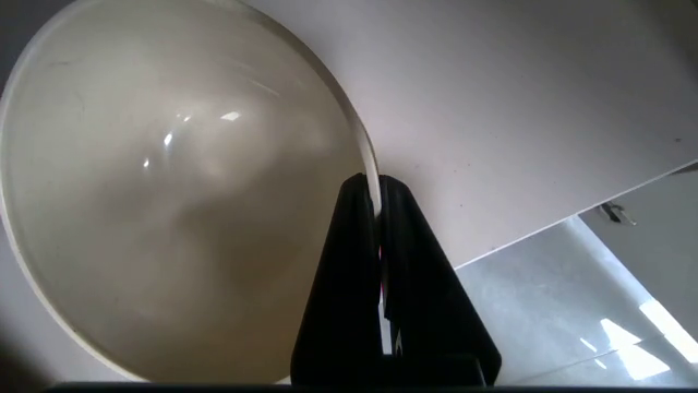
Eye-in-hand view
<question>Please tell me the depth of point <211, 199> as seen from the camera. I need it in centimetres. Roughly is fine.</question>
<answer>Approximately 18 centimetres.</answer>
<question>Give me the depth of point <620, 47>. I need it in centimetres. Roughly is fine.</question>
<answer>Approximately 17 centimetres.</answer>
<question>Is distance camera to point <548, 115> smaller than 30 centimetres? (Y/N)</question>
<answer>Y.</answer>
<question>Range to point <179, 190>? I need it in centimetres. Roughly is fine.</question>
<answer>Approximately 18 centimetres.</answer>
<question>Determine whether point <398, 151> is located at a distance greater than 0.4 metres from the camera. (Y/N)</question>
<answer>N.</answer>
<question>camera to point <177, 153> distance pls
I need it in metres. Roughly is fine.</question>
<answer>Approximately 0.18 metres.</answer>
